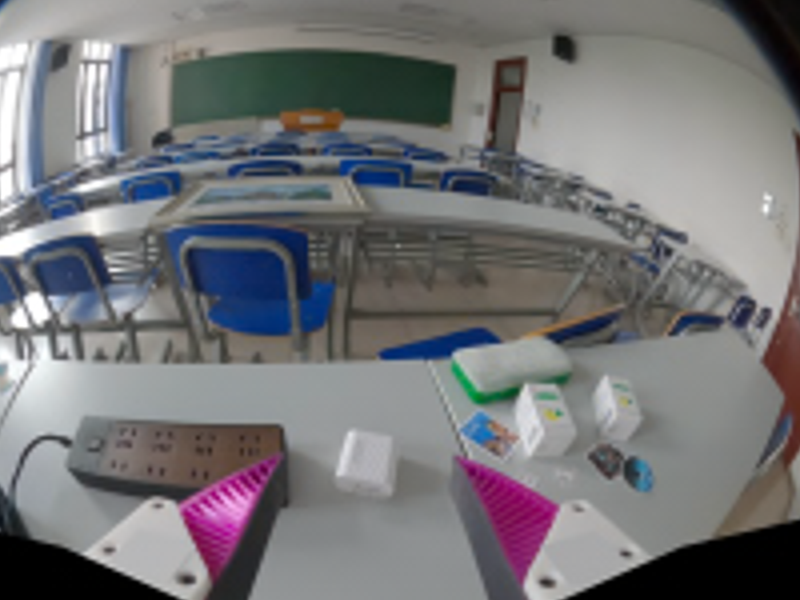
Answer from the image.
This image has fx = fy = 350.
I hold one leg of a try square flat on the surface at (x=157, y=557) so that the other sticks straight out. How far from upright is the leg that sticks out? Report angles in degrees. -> 32
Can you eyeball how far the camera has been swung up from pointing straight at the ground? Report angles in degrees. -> 60
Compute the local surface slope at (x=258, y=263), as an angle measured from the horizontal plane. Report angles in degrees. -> 80
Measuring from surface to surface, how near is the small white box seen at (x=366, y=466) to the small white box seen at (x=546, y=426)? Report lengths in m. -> 0.137
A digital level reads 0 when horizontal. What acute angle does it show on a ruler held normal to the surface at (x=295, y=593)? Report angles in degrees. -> 90
